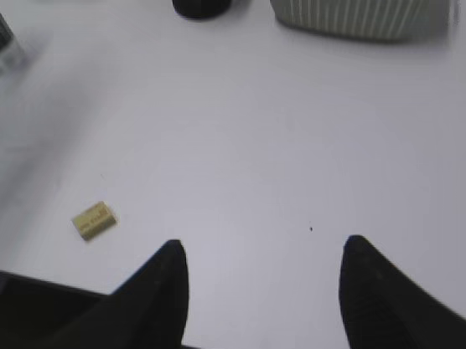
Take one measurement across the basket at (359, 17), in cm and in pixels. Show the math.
True span ≈ 15.6 cm
Edge pixels: (280, 20), (422, 20)
Apparent span = 422 - 280 = 142 px
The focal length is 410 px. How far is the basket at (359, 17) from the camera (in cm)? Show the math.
Distance from the camera = focal length × true span / apparent span = 410 × 15.6 / 142 = 45.0 cm
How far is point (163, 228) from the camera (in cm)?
36.3
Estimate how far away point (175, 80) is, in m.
0.451
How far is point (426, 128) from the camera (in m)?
0.408
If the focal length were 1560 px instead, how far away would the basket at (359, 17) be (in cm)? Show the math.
Distance from the camera = focal length × true span / apparent span = 1560 × 15.6 / 142 = 171.4 cm
